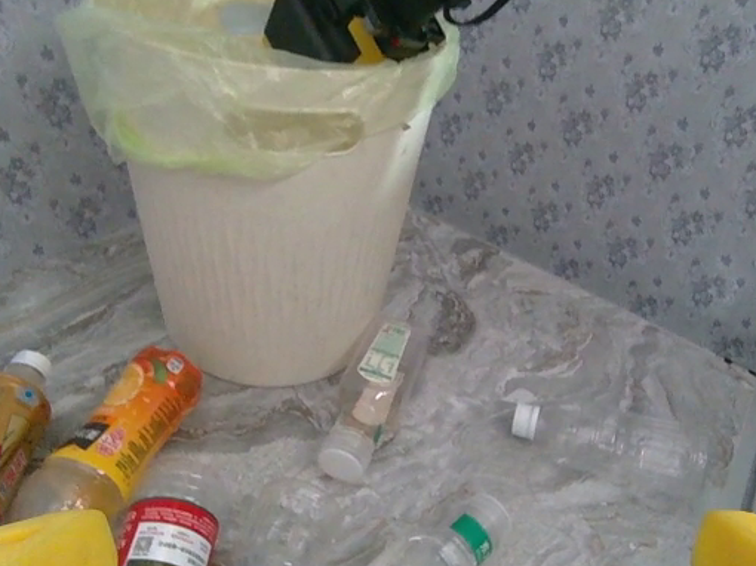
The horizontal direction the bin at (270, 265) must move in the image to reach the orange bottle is left.
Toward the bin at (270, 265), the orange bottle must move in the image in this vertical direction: up.
